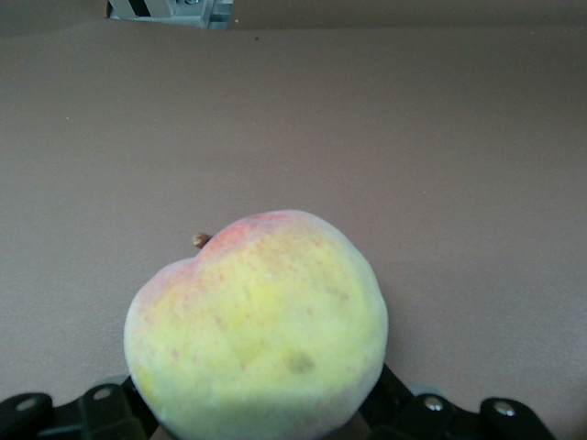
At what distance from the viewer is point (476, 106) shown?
205mm

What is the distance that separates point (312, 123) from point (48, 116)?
0.16 meters

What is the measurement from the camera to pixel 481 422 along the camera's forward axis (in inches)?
3.77

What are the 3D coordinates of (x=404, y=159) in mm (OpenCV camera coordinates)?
(58, -34, 192)

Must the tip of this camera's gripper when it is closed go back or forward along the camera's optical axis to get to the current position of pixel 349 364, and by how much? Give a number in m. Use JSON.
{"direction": "back", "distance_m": 0.057}

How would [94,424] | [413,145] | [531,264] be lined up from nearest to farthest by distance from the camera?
1. [94,424]
2. [531,264]
3. [413,145]

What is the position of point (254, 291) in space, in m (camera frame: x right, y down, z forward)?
(-0.013, 0.021, 0.108)

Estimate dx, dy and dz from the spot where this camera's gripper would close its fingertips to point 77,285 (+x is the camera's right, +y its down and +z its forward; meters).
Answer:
(-0.094, -0.029, 0.006)

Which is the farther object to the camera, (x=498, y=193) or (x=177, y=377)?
(x=498, y=193)

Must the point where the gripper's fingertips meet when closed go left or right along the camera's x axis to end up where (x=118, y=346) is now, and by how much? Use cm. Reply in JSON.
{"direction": "left", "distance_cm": 6.8}

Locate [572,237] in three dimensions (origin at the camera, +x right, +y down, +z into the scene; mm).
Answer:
(132, 8, 167)

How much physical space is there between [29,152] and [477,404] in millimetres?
264

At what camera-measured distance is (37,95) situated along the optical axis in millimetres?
227

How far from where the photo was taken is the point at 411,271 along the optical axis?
165 mm

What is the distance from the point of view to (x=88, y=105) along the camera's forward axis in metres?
0.22

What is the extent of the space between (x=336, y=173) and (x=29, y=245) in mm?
163

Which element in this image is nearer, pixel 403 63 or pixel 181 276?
pixel 181 276

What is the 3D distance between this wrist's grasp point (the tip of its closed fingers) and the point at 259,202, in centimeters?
7.3

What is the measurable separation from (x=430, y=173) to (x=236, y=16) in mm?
178

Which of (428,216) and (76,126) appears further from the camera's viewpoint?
(76,126)

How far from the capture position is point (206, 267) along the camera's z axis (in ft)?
0.38

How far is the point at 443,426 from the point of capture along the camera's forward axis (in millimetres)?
100

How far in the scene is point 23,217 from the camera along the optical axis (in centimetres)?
18.8

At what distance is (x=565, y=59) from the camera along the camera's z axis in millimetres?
217

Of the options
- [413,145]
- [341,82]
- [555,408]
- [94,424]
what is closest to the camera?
[94,424]

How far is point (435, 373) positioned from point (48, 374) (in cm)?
16.5

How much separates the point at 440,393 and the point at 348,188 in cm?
10.2
